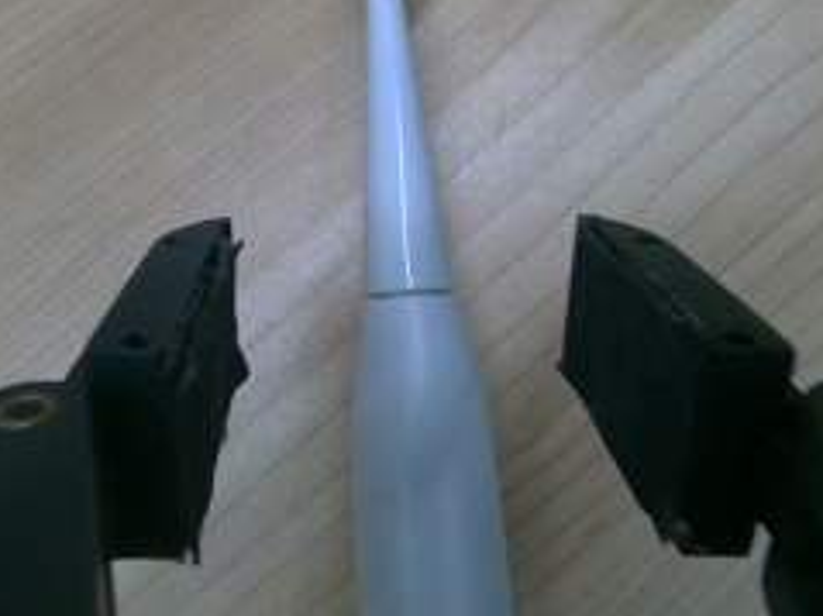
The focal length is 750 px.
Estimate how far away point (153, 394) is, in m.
0.072
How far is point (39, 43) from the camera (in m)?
0.161
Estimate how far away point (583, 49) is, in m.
0.143
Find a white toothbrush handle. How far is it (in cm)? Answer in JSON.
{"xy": [404, 266], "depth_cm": 12.5}
